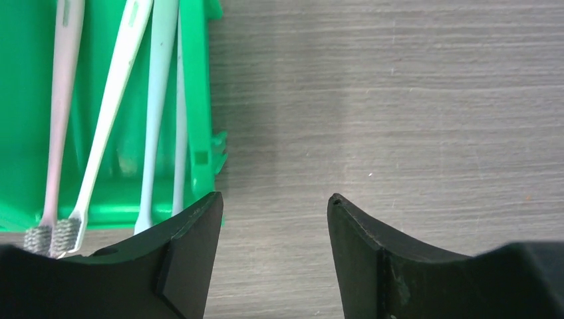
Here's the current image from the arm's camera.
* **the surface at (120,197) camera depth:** 18 centimetres.
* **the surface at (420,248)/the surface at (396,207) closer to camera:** The surface at (420,248).
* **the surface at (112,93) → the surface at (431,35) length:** 23 centimetres.
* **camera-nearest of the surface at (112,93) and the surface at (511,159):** The surface at (112,93).
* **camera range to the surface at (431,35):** 21 centimetres.
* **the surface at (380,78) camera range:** 22 centimetres.
